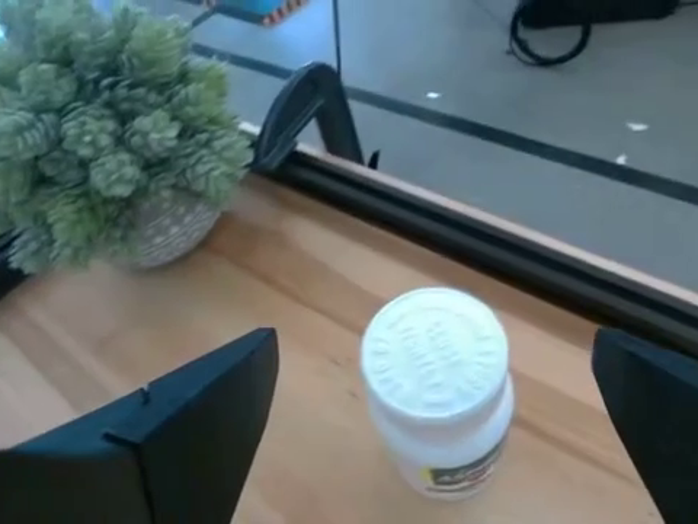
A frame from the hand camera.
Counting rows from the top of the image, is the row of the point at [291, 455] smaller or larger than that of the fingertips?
larger
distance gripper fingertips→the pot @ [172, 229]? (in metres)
0.218
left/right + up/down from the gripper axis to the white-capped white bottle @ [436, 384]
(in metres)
right: 0.001, down: 0.022
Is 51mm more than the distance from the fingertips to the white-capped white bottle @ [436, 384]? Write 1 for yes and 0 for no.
1
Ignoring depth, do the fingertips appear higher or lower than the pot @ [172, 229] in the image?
lower
